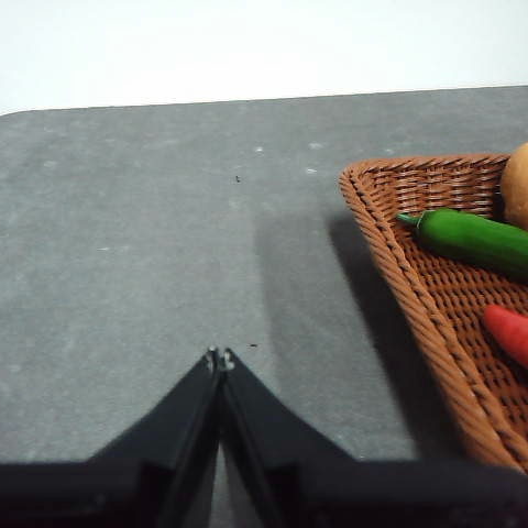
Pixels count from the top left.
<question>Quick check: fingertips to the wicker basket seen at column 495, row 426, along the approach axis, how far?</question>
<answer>3.0 cm.</answer>
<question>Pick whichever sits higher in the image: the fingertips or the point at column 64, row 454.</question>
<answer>The fingertips.</answer>
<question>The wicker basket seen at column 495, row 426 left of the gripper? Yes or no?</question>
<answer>No.</answer>
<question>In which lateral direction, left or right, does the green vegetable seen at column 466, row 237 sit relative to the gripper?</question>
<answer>Right.</answer>
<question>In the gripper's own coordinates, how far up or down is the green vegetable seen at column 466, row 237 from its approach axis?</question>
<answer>Down: 2.6 cm.</answer>
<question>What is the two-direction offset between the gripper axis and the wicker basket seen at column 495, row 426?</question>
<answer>Right: 9.7 cm; down: 4.3 cm.</answer>
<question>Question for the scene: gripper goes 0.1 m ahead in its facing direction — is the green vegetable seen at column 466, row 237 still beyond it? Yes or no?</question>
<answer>Yes.</answer>
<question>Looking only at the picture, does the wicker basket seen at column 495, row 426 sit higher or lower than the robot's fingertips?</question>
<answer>Lower.</answer>
